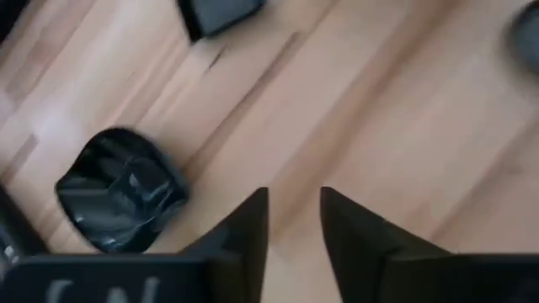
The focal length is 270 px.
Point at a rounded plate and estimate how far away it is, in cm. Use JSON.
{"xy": [122, 189], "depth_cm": 19.2}
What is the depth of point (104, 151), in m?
0.20
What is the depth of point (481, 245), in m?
0.15
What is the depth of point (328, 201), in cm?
9.0
